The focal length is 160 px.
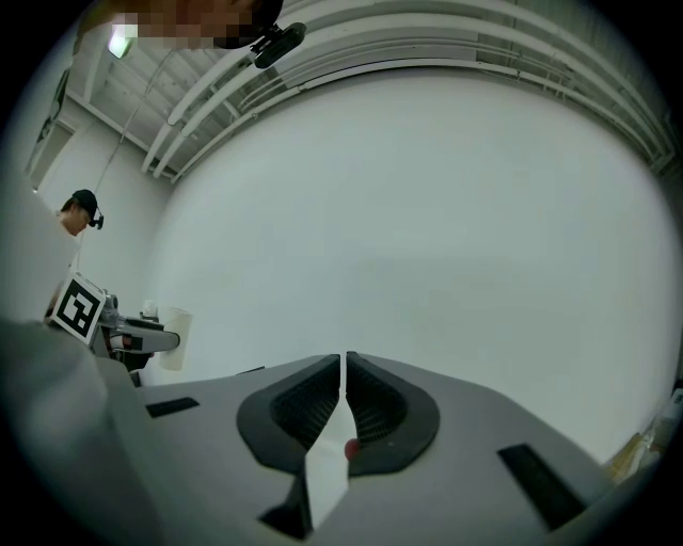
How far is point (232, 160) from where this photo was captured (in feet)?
2.556

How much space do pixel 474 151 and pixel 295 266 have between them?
559 millimetres

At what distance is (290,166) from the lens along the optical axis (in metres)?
0.500

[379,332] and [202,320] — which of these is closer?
[379,332]

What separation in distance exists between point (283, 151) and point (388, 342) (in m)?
0.772

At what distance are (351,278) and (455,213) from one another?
24.9cm

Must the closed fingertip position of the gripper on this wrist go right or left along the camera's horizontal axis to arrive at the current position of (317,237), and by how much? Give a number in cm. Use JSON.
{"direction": "left", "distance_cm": 5.3}

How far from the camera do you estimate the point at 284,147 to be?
22.65 inches

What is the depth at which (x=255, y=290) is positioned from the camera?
1.280 feet

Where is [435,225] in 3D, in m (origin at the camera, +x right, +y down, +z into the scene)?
(0.182, -0.093, 0.285)

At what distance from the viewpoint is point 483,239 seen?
0.245 meters

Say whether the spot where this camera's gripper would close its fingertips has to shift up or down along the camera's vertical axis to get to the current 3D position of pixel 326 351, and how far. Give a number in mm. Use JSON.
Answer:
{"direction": "down", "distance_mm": 98}

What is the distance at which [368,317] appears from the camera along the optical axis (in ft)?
0.926

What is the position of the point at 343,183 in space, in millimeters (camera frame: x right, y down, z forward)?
(0, -233, 391)

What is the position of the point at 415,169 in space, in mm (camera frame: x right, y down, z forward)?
(177, -254, 336)

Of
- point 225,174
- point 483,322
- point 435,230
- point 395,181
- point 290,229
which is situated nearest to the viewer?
point 483,322

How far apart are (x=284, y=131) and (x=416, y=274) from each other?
0.926m

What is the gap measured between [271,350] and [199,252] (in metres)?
0.592

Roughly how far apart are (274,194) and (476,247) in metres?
0.564

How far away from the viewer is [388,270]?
29.3 centimetres

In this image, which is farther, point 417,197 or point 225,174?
point 225,174

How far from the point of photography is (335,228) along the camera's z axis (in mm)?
357

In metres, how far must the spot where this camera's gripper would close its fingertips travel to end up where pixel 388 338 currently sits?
0.186

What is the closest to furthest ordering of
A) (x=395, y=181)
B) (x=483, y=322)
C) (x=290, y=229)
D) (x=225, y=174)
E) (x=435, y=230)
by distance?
(x=483, y=322), (x=435, y=230), (x=395, y=181), (x=290, y=229), (x=225, y=174)

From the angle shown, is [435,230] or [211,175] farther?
[211,175]

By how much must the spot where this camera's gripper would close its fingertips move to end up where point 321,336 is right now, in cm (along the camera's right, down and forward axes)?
(-3.5, 7.1, 19.5)

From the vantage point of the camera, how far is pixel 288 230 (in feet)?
1.330
